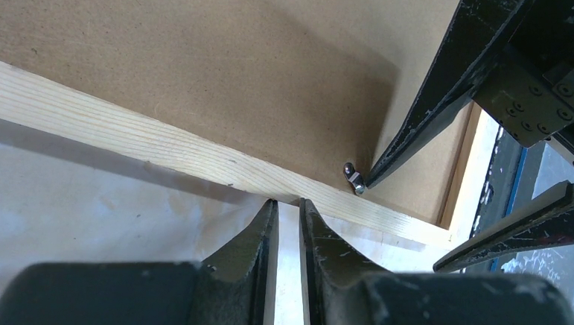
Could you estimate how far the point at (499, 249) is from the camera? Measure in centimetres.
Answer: It's 13.7 cm away.
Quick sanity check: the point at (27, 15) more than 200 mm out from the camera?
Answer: Nope
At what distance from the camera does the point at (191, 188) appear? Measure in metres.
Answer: Close to 0.138 m.
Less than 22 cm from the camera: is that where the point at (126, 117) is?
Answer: Yep
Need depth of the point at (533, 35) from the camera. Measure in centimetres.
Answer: Around 13.1 cm.
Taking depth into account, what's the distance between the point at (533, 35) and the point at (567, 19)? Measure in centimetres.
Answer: I get 1.1 cm.
